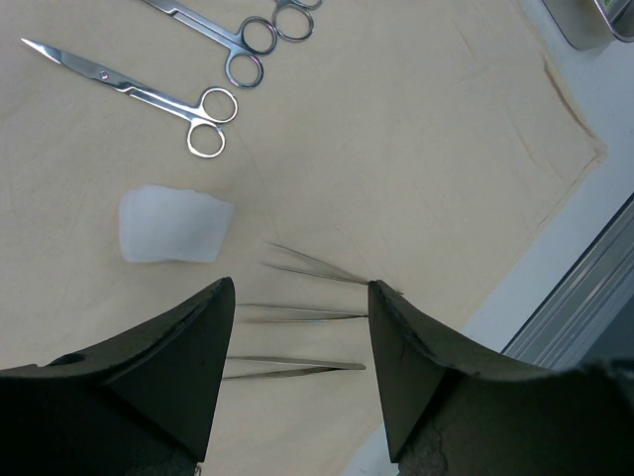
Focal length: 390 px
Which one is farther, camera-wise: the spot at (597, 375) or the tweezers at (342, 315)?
The tweezers at (342, 315).
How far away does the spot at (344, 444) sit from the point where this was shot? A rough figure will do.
Approx. 35 centimetres.
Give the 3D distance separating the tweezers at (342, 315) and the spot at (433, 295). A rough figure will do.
Approx. 9 centimetres.
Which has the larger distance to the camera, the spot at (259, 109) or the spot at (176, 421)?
The spot at (259, 109).
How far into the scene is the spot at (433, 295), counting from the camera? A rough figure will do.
Approx. 36 centimetres.
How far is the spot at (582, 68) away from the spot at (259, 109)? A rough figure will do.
Approx. 33 centimetres.
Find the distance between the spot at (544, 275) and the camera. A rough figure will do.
Approx. 40 centimetres.
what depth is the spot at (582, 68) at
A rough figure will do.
Approx. 38 centimetres.
